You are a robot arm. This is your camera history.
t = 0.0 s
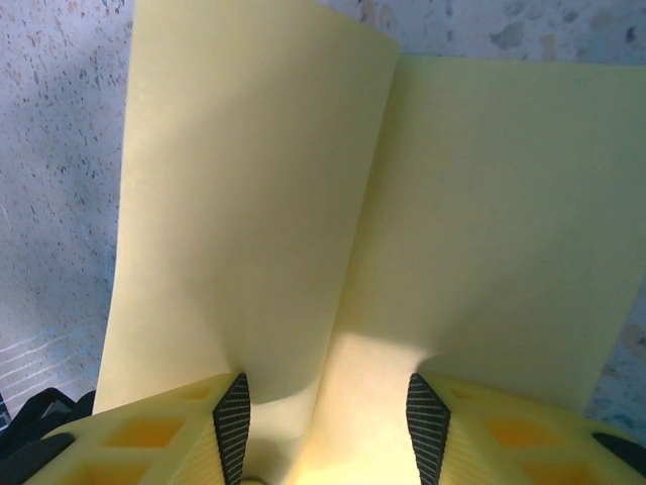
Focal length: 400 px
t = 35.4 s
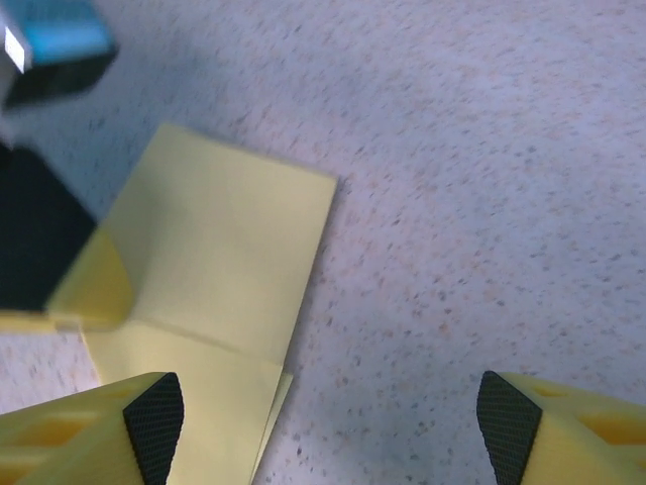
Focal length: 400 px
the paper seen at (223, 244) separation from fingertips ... 13.0 cm
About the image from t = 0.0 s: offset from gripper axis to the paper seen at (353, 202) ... 0.5 cm to the right, 4.5 cm up
